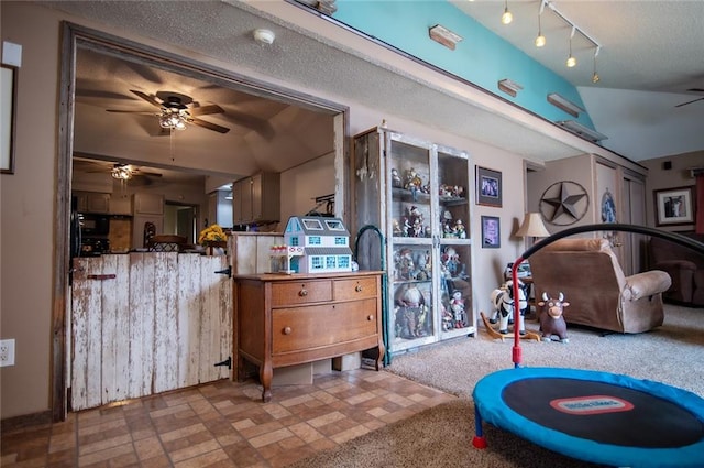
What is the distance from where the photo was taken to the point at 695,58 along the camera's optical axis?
13.8 ft

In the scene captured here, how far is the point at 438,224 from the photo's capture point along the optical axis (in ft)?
11.3

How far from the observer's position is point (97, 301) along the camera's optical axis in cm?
218

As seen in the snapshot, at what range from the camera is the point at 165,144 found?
504cm

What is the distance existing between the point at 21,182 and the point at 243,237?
1.32m

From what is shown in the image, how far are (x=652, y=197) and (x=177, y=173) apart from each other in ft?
32.0

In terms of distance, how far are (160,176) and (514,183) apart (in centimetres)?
714

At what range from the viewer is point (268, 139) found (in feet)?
17.0

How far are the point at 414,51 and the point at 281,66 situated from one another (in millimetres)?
1122

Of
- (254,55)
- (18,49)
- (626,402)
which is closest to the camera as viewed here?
(626,402)

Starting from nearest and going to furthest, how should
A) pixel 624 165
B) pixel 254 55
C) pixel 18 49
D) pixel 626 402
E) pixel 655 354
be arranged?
pixel 626 402, pixel 18 49, pixel 254 55, pixel 655 354, pixel 624 165

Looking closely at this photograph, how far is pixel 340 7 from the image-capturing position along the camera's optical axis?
8.02 feet

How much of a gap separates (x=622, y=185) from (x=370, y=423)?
666 centimetres

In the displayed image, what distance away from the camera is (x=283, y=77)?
281cm

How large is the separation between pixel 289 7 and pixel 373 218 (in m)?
1.67

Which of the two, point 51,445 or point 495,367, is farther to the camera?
point 495,367

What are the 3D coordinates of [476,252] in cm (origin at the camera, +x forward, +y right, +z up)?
(448, 161, -24)

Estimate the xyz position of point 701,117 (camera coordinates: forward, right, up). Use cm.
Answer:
(566, 568, 190)

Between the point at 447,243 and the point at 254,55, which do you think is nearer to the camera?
the point at 254,55

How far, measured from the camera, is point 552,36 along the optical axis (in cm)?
398

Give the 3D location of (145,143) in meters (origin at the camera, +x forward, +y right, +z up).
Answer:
(4.85, -2.88, 1.26)

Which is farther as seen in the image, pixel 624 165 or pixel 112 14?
pixel 624 165

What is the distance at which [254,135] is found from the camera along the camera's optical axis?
17.6 feet
